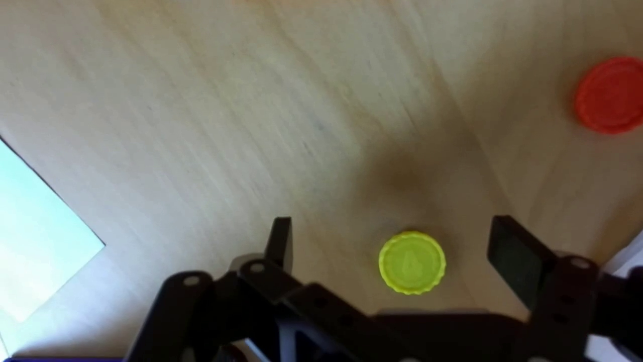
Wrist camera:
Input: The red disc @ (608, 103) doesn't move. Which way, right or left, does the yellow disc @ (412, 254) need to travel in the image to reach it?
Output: Right.
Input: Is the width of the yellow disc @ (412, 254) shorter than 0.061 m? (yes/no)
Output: Yes.
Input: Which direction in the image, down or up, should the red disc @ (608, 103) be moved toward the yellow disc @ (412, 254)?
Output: Down.
